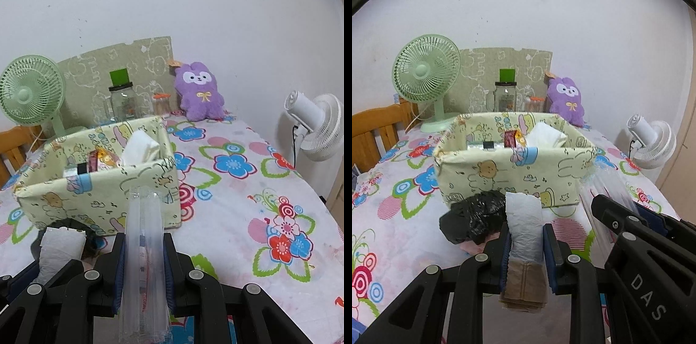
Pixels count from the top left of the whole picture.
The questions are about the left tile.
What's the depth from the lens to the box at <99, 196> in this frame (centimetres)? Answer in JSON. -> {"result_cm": 18.0}
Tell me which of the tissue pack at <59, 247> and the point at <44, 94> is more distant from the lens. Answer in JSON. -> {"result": "point at <44, 94>"}
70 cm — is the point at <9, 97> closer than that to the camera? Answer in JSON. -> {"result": true}
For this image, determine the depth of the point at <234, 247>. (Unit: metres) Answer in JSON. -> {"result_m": 0.196}
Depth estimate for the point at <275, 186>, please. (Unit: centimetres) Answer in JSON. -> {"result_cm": 27.6}
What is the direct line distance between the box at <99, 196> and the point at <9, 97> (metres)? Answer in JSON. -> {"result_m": 0.462}
